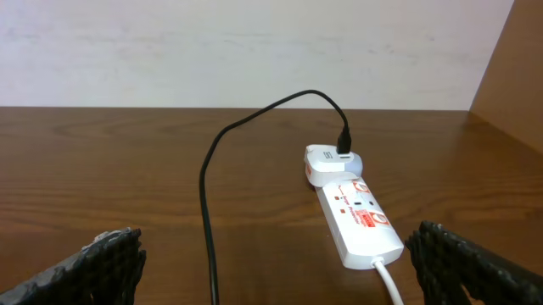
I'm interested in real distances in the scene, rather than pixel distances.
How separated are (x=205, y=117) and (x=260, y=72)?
148 mm

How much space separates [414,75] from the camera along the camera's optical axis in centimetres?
60.9

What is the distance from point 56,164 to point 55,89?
235 mm

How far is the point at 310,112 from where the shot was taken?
0.609 m

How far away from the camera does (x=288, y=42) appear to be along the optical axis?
55.0cm

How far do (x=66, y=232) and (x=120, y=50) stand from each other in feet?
1.208

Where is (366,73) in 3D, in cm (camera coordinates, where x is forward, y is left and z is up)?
(59.7, -21.1, 16.9)

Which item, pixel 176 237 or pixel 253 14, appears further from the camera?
pixel 253 14

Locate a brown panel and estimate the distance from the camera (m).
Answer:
[518,76], 0.535 m

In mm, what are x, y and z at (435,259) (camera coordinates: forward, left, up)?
(83, -51, -33)

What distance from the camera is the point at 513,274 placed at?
6.0 centimetres

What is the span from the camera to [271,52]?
1.830ft

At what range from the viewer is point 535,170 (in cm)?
44.4

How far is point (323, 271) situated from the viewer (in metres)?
0.273

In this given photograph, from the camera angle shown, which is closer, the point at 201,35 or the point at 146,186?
the point at 146,186

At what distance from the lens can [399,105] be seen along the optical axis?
2.115 ft

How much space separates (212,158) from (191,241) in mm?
163

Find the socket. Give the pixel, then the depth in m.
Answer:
[361,221], 0.300 m

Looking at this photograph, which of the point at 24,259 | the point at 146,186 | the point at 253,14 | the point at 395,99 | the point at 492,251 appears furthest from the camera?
the point at 395,99

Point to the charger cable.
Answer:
(204,212)
